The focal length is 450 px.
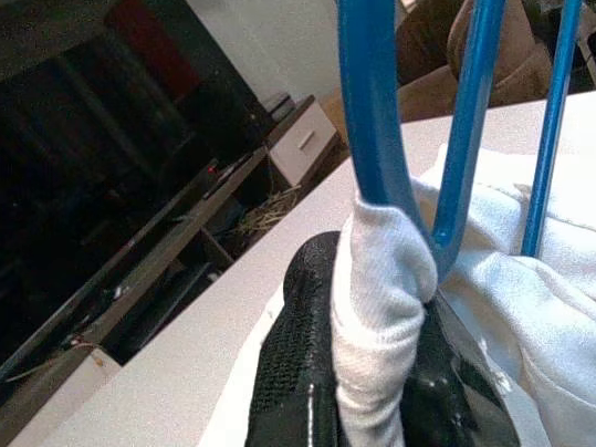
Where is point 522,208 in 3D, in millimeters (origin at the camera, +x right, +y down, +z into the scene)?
(62, -4, 121)

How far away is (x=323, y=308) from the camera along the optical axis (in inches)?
2.60

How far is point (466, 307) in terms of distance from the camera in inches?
3.87

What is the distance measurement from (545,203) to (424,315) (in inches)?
2.98

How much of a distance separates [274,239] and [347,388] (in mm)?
687

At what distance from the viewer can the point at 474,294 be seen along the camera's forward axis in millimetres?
99

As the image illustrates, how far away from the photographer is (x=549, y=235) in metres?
0.12

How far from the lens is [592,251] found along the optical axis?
117 mm

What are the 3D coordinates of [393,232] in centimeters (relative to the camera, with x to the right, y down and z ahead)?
(1.2, 0.1, 5.8)

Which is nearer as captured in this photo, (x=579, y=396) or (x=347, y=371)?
(x=347, y=371)

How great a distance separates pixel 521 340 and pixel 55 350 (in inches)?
50.18

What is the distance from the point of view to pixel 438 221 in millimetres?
80

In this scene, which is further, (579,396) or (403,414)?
(579,396)

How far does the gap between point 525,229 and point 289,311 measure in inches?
3.12

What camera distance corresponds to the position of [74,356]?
108.5 centimetres

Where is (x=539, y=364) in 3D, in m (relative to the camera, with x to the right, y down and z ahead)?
(0.051, 0.030, 0.093)

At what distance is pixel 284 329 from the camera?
67 millimetres

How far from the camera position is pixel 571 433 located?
0.309 ft

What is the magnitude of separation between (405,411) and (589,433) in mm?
63
